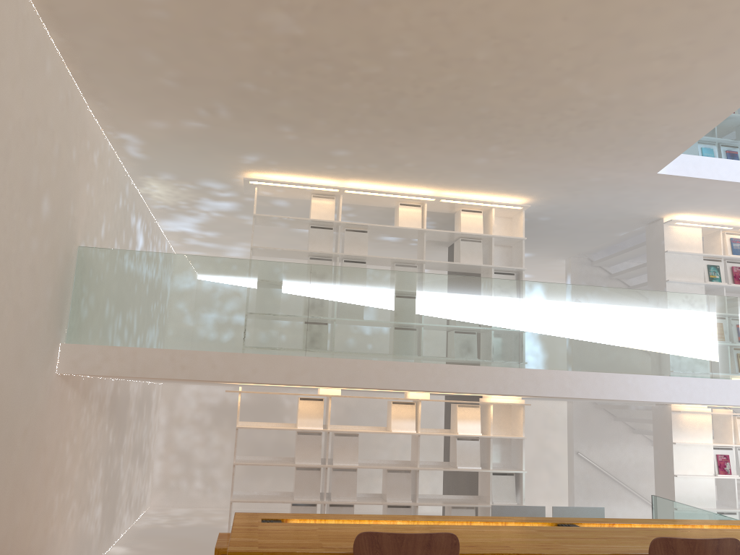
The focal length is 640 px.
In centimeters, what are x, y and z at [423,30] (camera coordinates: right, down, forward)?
(34, -154, 399)

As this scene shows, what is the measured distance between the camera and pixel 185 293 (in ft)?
16.7

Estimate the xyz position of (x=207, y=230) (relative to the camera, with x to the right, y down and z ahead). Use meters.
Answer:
(-2.20, -0.64, 8.70)

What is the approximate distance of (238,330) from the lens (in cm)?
510

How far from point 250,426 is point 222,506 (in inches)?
166

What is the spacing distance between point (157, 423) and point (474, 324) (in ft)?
20.4

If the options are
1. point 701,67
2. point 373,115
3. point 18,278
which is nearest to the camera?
point 18,278

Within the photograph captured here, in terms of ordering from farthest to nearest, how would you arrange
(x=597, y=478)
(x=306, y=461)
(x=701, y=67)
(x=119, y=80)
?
(x=597, y=478) > (x=306, y=461) > (x=119, y=80) > (x=701, y=67)

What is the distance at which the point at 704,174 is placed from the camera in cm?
596

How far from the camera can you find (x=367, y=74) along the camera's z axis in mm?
4468

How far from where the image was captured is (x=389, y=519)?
3002 mm

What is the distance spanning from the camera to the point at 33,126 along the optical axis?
393 centimetres

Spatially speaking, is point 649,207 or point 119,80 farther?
point 649,207

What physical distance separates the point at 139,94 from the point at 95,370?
2.09 meters

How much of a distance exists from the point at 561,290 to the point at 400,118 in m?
2.07

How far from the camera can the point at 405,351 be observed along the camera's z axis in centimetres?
530

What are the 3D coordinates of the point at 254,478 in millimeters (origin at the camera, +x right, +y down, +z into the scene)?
(-1780, 3107, 9895)

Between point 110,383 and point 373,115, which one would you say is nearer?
point 373,115

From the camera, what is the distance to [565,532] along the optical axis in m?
2.90

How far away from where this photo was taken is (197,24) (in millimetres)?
3984

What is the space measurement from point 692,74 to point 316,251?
144 inches

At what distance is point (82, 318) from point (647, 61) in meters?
4.45

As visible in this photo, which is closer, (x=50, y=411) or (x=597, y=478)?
(x=50, y=411)
